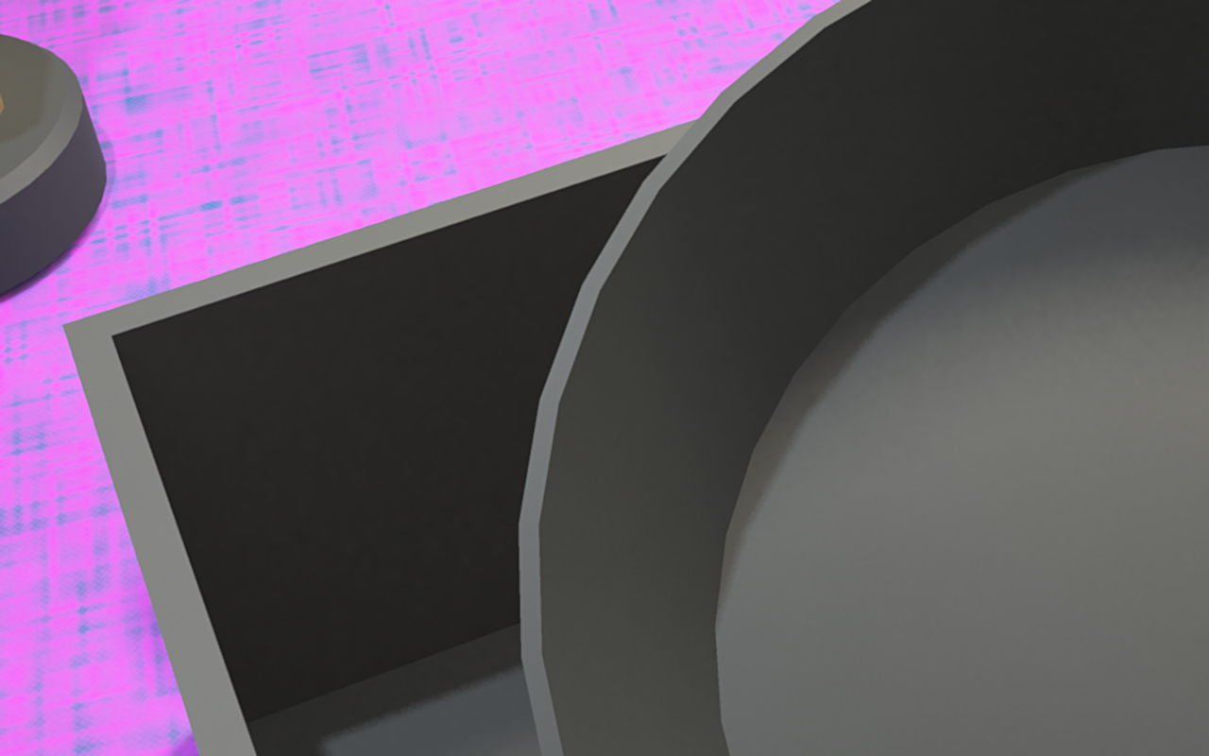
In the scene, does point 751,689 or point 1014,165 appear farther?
point 1014,165

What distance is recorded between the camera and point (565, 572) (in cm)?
32.9

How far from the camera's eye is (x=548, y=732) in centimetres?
31.2

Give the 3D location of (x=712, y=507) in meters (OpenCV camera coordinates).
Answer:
(0.018, 0.022, 0.365)

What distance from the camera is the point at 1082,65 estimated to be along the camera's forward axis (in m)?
0.383

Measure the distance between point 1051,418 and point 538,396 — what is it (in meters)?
0.134

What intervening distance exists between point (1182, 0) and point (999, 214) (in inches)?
1.88

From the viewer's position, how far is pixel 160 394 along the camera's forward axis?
1.422 feet

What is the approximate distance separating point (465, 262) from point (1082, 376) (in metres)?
0.130

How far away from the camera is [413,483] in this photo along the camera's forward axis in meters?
0.473

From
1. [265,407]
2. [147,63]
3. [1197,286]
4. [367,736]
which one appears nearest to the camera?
[1197,286]

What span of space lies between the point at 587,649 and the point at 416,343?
13.6 centimetres

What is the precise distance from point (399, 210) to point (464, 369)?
0.625ft

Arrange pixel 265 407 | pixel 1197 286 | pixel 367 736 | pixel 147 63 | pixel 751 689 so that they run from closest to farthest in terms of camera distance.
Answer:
pixel 751 689, pixel 1197 286, pixel 265 407, pixel 367 736, pixel 147 63

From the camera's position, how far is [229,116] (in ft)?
2.253

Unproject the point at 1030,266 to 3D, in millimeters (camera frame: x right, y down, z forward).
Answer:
(75, -19, 386)

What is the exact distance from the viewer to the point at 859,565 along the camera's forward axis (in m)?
0.363

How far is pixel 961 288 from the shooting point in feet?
1.263

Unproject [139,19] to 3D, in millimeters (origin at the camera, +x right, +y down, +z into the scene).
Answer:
(-156, -120, 736)

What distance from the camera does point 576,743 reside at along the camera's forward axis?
315 mm

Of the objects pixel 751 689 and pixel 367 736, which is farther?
pixel 367 736

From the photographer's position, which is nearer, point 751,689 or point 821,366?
point 751,689

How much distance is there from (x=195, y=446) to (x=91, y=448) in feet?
0.472
